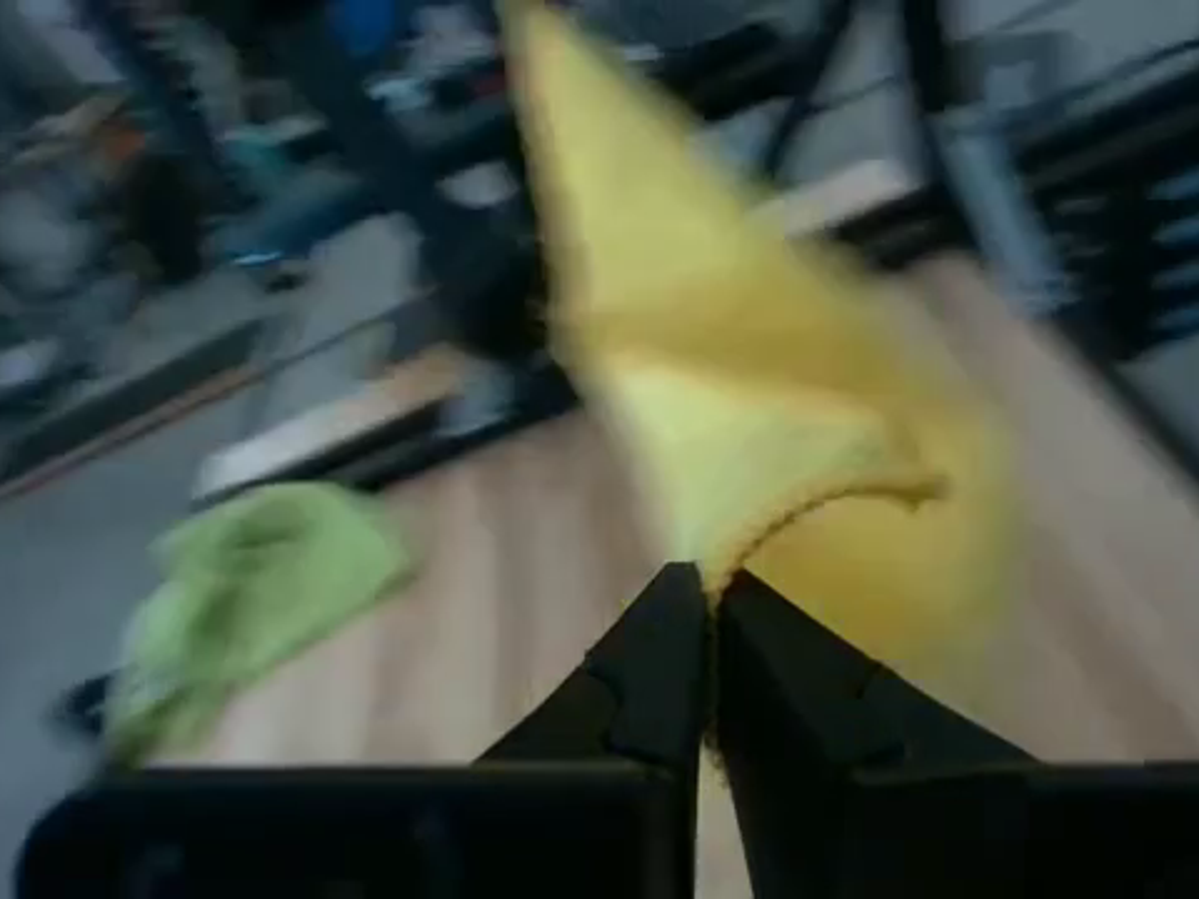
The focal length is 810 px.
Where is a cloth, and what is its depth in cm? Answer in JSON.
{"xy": [288, 558], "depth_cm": 67.3}
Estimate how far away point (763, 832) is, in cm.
7.8
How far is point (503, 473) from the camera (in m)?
0.650
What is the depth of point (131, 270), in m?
3.846
